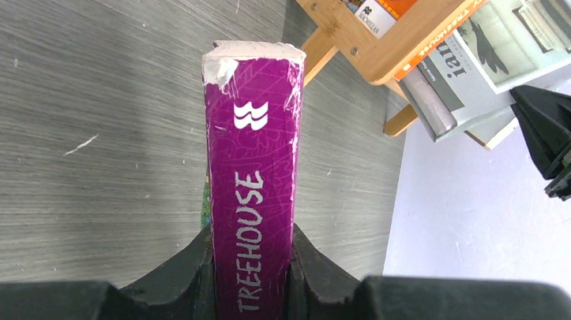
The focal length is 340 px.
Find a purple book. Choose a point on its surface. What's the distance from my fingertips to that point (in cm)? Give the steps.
Where the fingertips would meet: at (250, 227), depth ≈ 14.9 cm
Purple book: at (253, 70), depth ≈ 7.5 cm
Forward = object depth - fingertip depth = 7.5 - 14.9 = -7.4 cm
Right of the fingertips ≈ 0.2 cm
Down from the fingertips ≈ -4.3 cm
Distance = sqrt(forward^2 + right^2 + down^2) = sqrt((-7.4)^2 + 0.2^2 + (-4.3)^2) = 8.6 cm
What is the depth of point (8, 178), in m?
0.188
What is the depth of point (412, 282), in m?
0.034
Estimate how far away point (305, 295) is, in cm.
7.1
